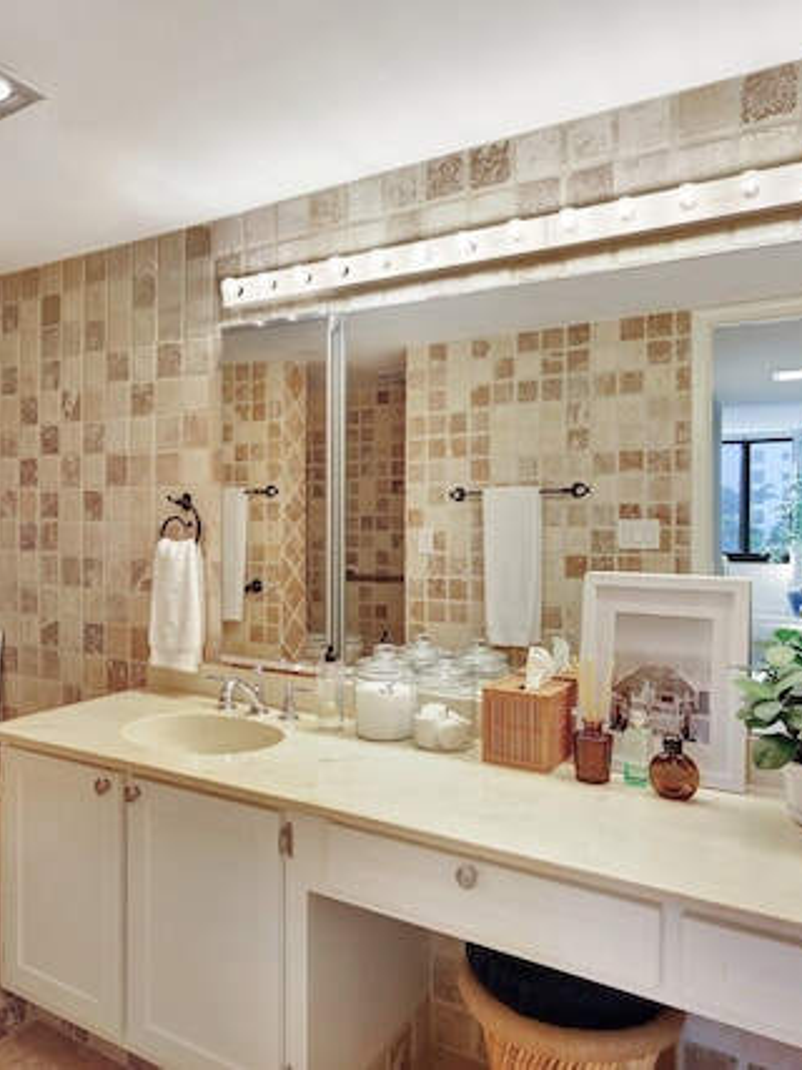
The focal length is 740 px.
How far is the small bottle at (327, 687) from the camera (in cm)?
198.1
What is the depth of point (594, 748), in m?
1.502
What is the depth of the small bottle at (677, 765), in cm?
142.1
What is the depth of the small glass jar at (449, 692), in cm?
187.9
